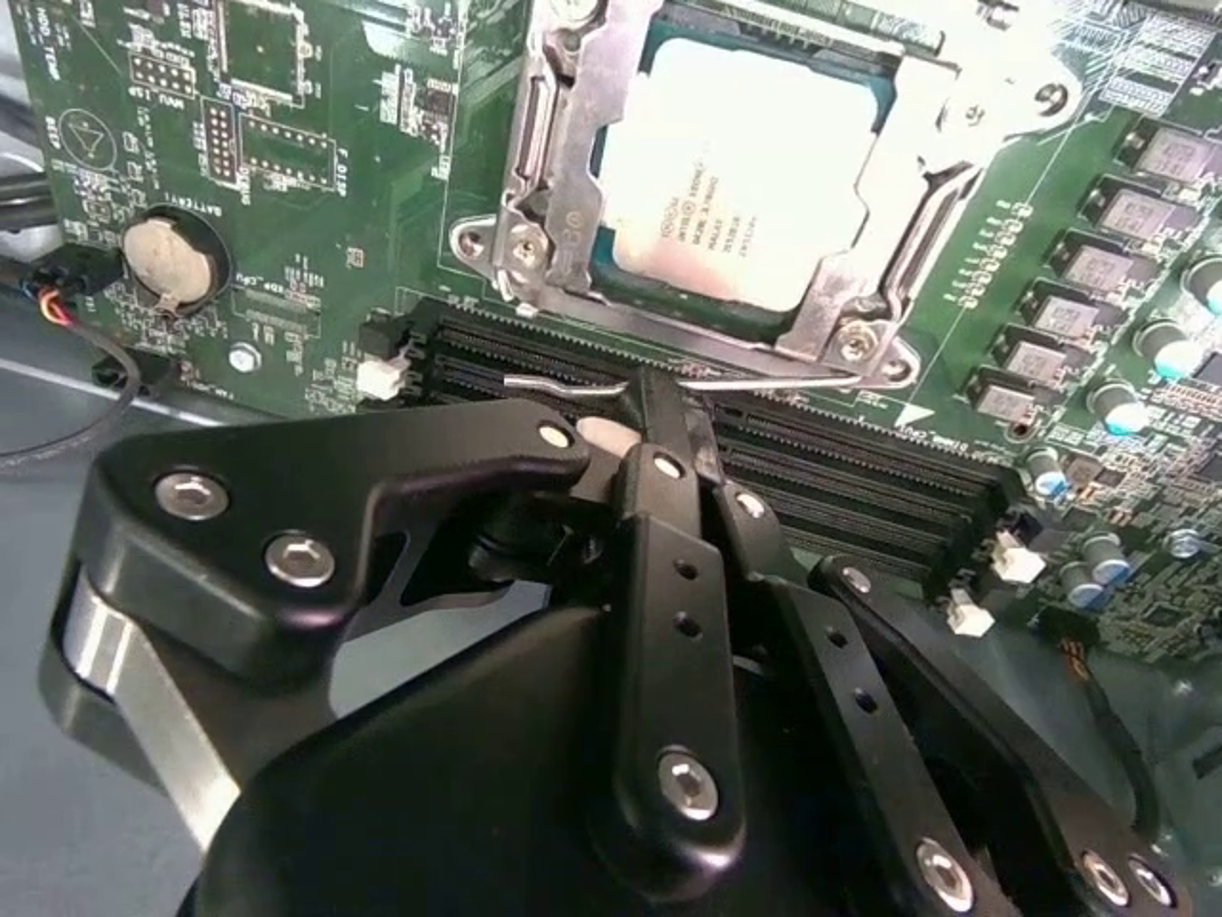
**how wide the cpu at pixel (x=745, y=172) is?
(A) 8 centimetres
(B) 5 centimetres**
B

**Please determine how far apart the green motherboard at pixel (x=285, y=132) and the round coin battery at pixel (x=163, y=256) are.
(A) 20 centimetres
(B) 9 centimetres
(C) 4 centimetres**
C

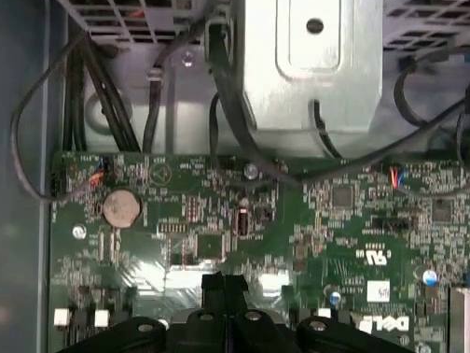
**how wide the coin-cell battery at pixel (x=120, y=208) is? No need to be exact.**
2 centimetres

